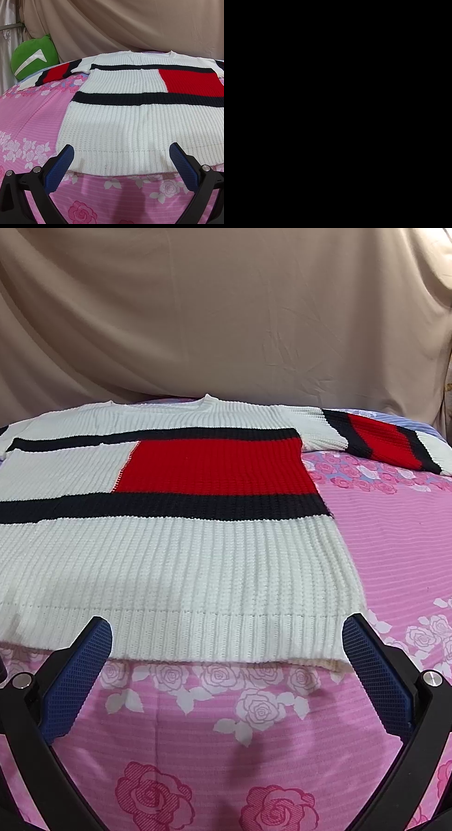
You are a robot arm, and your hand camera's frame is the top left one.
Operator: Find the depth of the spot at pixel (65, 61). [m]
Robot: about 0.637m
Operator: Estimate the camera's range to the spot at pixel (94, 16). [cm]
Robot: about 40.7cm
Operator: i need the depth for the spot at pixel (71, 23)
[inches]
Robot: about 17.9in
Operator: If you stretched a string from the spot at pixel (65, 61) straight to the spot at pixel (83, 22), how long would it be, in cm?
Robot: about 27.0cm
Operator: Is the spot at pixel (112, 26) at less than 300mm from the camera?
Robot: no
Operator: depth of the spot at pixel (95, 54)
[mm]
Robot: about 586mm
